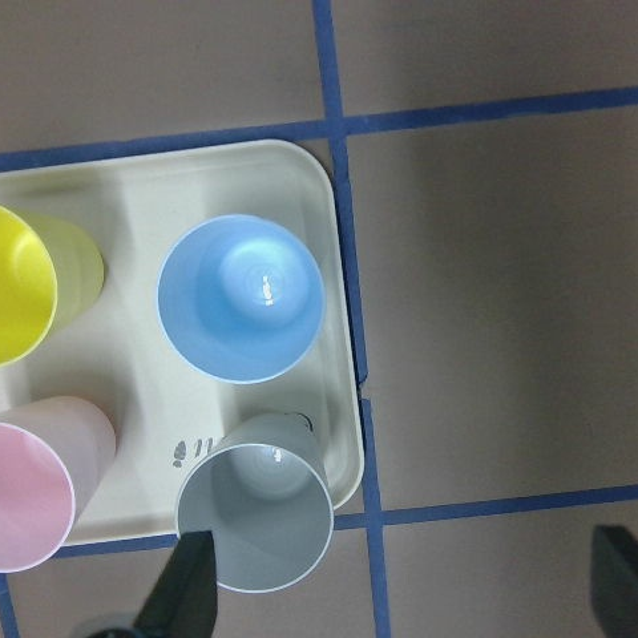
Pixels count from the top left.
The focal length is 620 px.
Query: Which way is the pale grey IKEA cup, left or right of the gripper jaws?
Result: left
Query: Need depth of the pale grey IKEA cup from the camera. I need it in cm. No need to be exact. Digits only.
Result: 38
